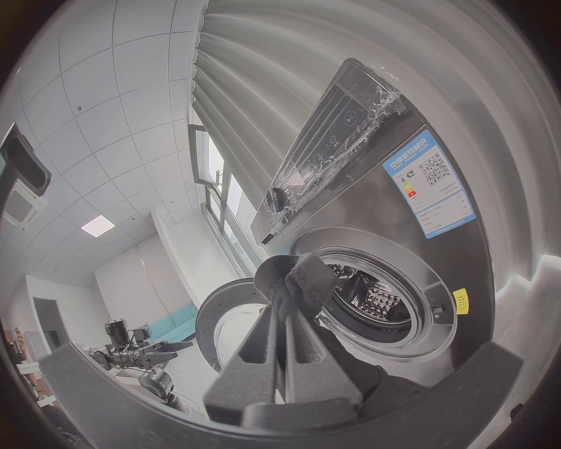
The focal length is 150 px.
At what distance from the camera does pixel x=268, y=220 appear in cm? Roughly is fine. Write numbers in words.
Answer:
forty-three centimetres
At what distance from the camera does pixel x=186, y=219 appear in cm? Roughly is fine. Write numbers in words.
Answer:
three hundred eighty centimetres
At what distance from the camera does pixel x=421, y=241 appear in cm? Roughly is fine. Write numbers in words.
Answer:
fifteen centimetres
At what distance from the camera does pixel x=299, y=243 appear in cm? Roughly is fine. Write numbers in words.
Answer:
thirty-nine centimetres
